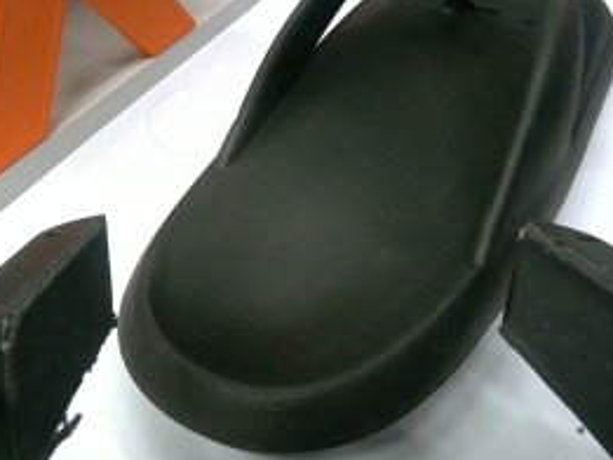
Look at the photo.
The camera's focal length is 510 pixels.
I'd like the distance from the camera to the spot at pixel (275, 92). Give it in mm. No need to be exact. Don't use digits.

one hundred seventy-seven millimetres

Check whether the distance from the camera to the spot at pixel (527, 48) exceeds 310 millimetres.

no

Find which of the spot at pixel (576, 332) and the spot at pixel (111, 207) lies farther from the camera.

the spot at pixel (111, 207)

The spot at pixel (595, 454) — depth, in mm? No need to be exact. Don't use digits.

one hundred twenty-two millimetres

